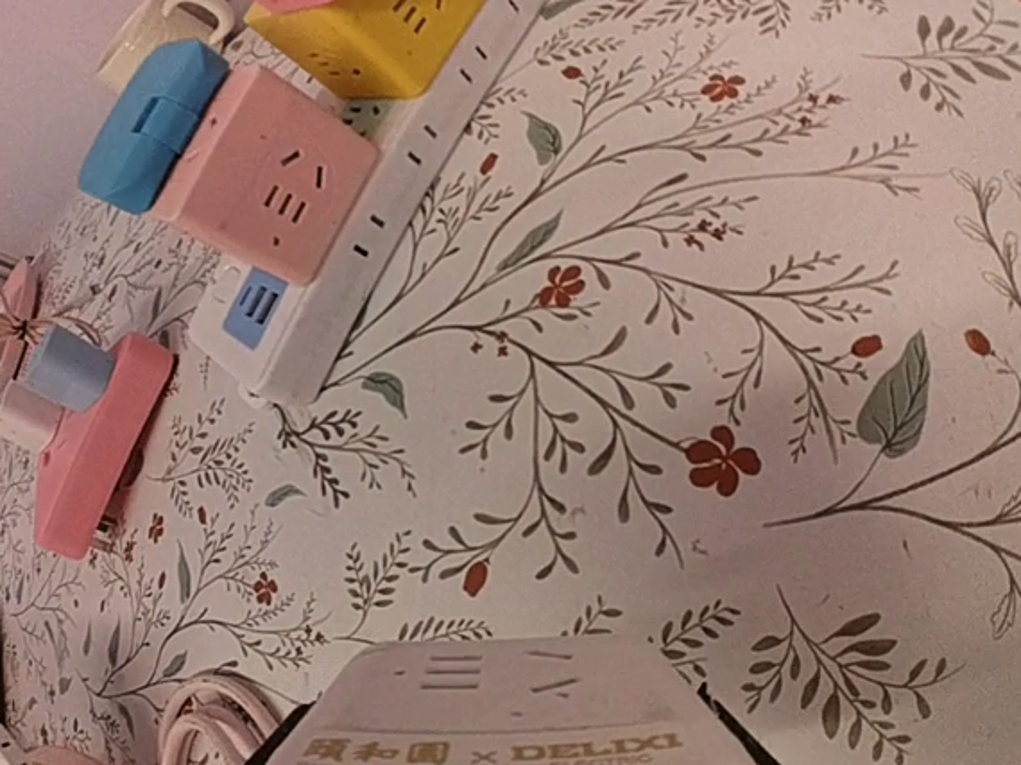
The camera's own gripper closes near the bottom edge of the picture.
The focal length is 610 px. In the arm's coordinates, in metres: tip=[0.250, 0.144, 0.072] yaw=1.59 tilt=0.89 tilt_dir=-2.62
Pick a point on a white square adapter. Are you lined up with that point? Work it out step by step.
White square adapter: pixel (557, 746)
Spot straight below the gripper: (511, 737)
Error right in the image ≈ 0.019 m
Error up in the image ≈ 0.004 m
Image right, in the arm's axes = (cos(yaw), sin(yaw)) = (cos(1.59), sin(1.59)) = (-0.019, 1.000)
Image up, in the arm's axes = (-sin(yaw), cos(yaw)) = (-1.000, -0.019)
Move = error right × image right + error up × image up = 0.019 × (-0.019, 1.000) + 0.004 × (-1.000, -0.019) = (-0.004, 0.019) m
Target = tip + move = (0.250, 0.144) + (-0.004, 0.019) = (0.246, 0.163) m
Length of the move = √((-0.004)² + 0.019²) = 0.019 m
Lined up (within 0.02 m)? 0.019 < 0.02, so yes
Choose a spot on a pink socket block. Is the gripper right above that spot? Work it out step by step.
Pink socket block: pixel (271, 176)
Spot straight below the gripper: (511, 737)
Error right in the image ≈ -0.084 m
Error up in the image ≈ 0.154 m
Image right, in the arm's axes = (cos(yaw), sin(yaw)) = (cos(1.59), sin(1.59)) = (-0.019, 1.000)
Image up, in the arm's axes = (-sin(yaw), cos(yaw)) = (-1.000, -0.019)
Move = error right × image right + error up × image up = -0.084 × (-0.019, 1.000) + 0.154 × (-1.000, -0.019) = (-0.152, -0.087) m
Target = tip + move = (0.250, 0.144) + (-0.152, -0.087) = (0.098, 0.057) m
Length of the move = √((-0.152)² + (-0.087)²) = 0.175 m
Lined up (within 0.02 m)? 0.175 ≥ 0.02, so no
